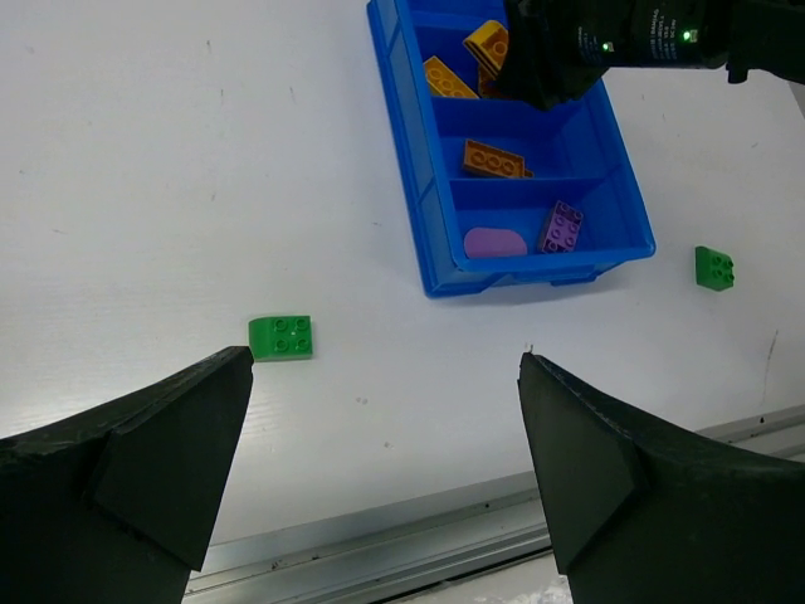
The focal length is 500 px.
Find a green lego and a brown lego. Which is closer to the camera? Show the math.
Green lego: pixel (278, 339), depth ≈ 37.8 cm
Brown lego: pixel (484, 160), depth ≈ 47.3 cm
Depths: 37.8 < 47.3
Closer to the camera: green lego
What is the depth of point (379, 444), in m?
0.40
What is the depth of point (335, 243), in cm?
43.7
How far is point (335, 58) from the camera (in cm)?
49.5
